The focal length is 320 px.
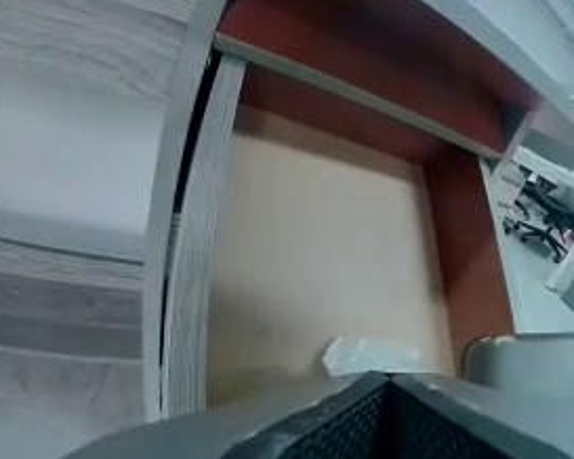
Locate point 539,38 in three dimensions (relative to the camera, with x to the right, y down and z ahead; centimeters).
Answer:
(318.7, -262.4, 290.5)

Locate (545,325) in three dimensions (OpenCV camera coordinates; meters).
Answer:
(1.407, 0.578, 1.352)

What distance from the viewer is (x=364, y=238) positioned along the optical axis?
0.207 m

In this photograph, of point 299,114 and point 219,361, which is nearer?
point 219,361

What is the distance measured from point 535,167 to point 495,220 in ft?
8.110

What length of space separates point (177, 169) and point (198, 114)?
0.028 metres

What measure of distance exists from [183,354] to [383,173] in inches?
7.55

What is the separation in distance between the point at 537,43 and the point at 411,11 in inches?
191.91

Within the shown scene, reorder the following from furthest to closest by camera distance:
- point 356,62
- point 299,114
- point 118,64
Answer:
point 299,114
point 356,62
point 118,64

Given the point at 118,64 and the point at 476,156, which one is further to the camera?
the point at 476,156

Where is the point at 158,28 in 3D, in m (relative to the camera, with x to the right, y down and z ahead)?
(-0.058, -0.081, 0.123)

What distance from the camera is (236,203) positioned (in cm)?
18.2

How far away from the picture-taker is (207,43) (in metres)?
0.129

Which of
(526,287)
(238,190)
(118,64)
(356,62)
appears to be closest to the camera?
(118,64)

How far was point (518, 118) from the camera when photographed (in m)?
0.183

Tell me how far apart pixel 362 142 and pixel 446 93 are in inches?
3.00

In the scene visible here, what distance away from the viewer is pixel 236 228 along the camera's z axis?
17.7cm

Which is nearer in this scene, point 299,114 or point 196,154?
point 196,154

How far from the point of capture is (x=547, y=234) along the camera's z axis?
97.14 inches

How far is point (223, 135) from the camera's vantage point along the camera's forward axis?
0.409 feet

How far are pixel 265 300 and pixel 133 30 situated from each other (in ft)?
0.457

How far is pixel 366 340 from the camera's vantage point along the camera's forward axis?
0.183 meters

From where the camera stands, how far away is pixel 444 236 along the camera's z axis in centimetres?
22.4
